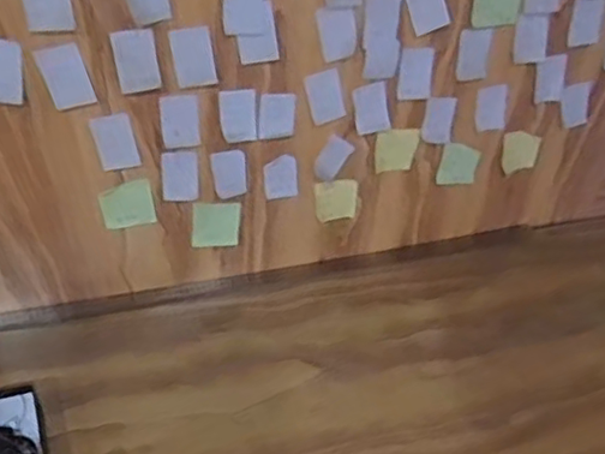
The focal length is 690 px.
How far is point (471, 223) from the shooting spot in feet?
4.332

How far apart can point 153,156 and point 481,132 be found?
20.88 inches

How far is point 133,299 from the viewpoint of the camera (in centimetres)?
118.6

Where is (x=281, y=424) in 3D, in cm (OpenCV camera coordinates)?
(-3.3, 32.4, 110.3)

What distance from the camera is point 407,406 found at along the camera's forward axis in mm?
1174

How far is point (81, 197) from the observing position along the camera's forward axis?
104.4cm

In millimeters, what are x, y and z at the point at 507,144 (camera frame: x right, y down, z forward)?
(354, -136, 1207)

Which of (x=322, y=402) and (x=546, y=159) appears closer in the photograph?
(x=322, y=402)

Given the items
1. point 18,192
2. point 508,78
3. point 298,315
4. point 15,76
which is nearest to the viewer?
point 15,76

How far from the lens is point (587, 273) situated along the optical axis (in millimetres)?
1283

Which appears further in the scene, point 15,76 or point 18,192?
point 18,192

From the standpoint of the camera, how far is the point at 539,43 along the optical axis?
1.080m

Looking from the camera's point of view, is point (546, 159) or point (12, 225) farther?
point (546, 159)

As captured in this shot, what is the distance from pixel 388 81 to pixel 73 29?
43.2 centimetres

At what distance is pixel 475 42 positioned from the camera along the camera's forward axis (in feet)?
3.478

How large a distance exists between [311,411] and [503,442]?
0.314 meters

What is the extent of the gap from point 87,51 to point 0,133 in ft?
0.527

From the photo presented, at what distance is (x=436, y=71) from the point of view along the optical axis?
1.076 meters

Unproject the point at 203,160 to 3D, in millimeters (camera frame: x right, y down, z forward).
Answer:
(-142, -92, 1060)

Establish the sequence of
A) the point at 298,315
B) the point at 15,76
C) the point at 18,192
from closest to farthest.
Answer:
the point at 15,76
the point at 18,192
the point at 298,315

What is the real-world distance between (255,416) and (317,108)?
1.587 ft

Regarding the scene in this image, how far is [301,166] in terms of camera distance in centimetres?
112.3

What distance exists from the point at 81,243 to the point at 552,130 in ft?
2.636
